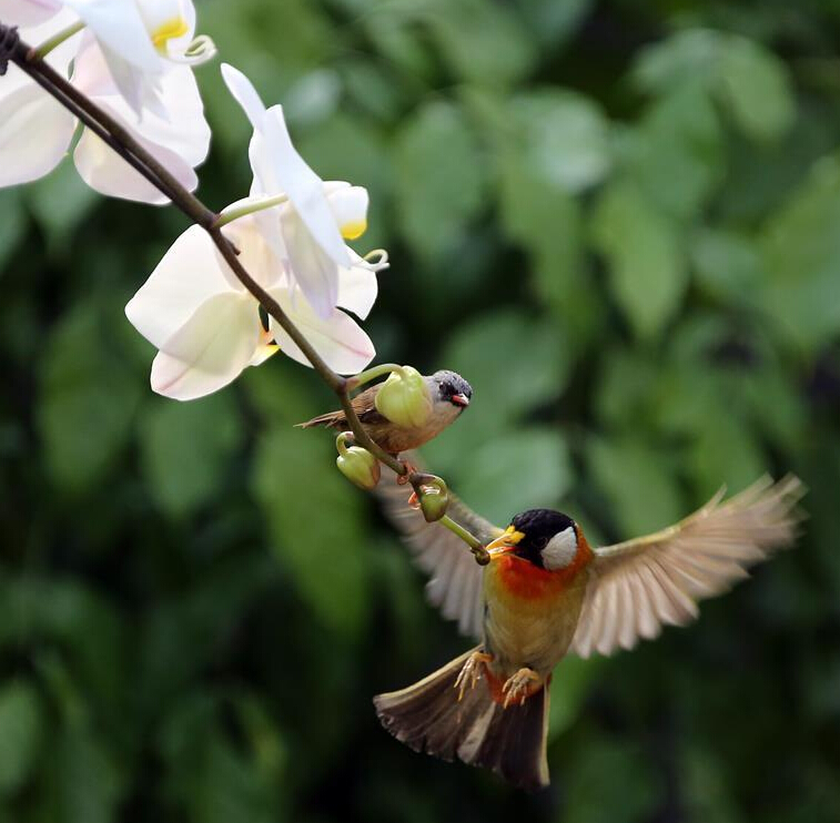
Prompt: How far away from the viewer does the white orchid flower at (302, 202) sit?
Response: Around 32.9 inches

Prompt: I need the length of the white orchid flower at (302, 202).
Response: Around 4.1 inches

